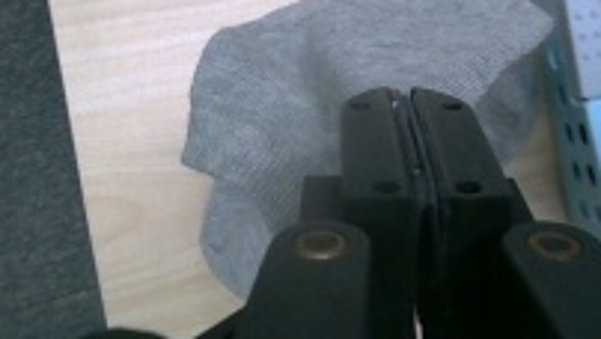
**Question:** Distance of the spot at 456,224 from the lens? Round it.
**Answer:** In camera coordinates, the spot at 456,224 has a depth of 0.08m.

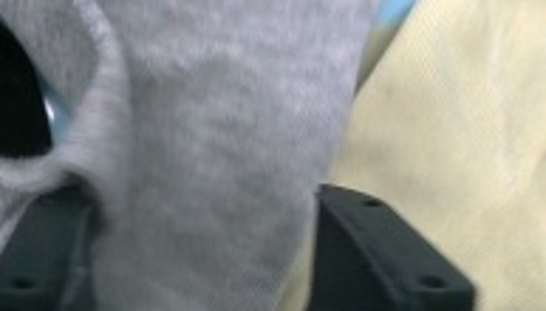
**Question:** Distance of the grey sock @ 210,69 from the lens? Round it.
**Answer:** In camera coordinates, the grey sock @ 210,69 has a depth of 0.10m.

